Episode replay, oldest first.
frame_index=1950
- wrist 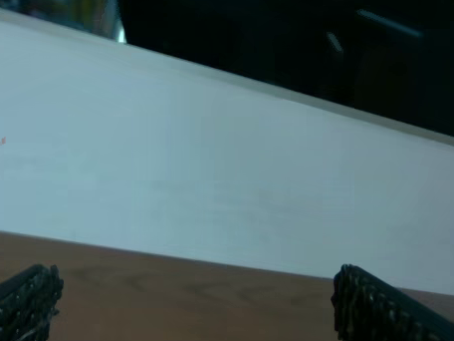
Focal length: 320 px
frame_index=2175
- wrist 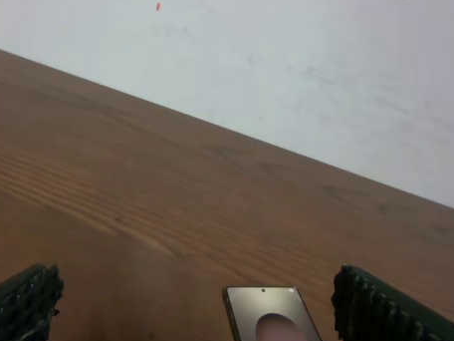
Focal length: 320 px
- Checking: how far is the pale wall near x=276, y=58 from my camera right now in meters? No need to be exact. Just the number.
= 0.56
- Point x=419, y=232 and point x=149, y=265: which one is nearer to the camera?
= point x=149, y=265
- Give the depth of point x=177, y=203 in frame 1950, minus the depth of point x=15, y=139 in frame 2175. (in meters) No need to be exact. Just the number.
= 0.25
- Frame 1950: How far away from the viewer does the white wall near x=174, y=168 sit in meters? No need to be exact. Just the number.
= 0.61
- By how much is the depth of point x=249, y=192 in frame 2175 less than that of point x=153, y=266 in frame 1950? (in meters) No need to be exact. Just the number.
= 0.12
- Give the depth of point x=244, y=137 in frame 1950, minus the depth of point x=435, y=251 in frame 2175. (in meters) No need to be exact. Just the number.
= 0.13
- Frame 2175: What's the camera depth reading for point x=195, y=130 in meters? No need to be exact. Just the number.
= 0.57
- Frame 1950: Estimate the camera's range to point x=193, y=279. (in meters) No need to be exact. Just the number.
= 0.59
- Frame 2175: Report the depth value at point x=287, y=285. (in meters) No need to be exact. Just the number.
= 0.34
